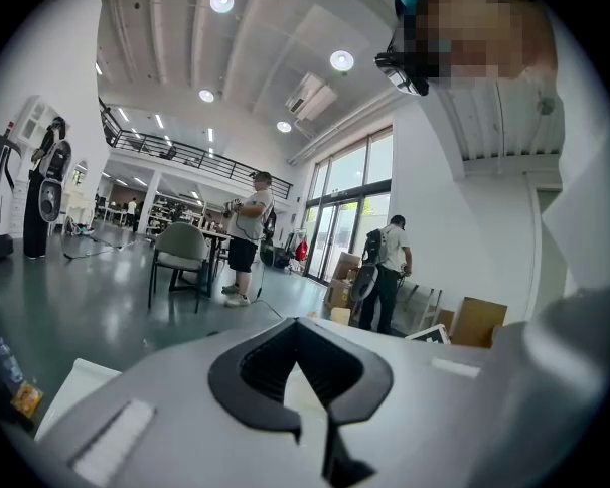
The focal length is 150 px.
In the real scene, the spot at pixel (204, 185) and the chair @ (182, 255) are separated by 5.26 m, point to point.
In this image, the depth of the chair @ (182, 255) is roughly 1.00 m.
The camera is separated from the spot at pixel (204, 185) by 4.85 m.
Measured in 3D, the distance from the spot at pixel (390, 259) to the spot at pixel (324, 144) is 5.09 m.
